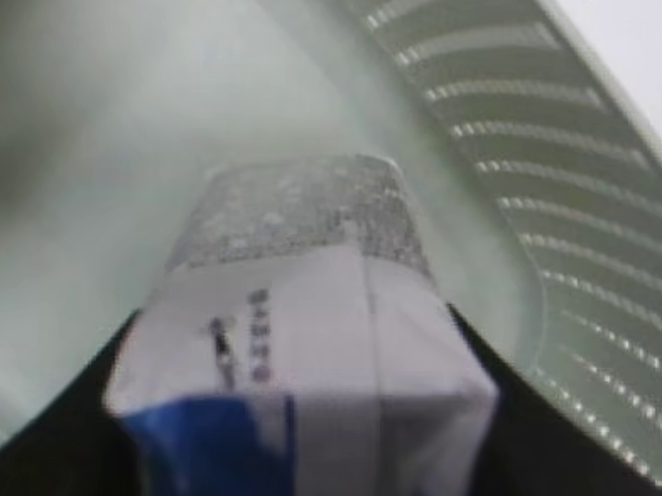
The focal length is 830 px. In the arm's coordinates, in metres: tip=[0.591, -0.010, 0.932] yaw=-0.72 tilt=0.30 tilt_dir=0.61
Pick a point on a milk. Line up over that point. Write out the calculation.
Milk: pixel (299, 400)
Where the gripper would land: (294, 375)
Error right in the picture ≈ -0.003 m
Error up in the picture ≈ 0.011 m (measured parallel to the ground, though from here the point appears below the landing spot)
Picture right, in the arm's axes = (cos(yaw), sin(yaw)) = (cos(-0.72), sin(-0.72)) = (0.752, -0.659)
Picture up, in the arm's axes = (-sin(yaw), cos(yaw)) = (0.659, 0.752)
Move = error right × picture right + error up × picture up = -0.003 × (0.752, -0.659) + 0.011 × (0.659, 0.752) = (0.005, 0.010) m
Goal = tip + move = (0.591, -0.010) + (0.005, 0.010) = (0.596, 0.000) m
Length of the move = √(0.005² + 0.010²) = 0.011 m
Already lined up (within 0.02 m)? 0.011 < 0.02, so yes
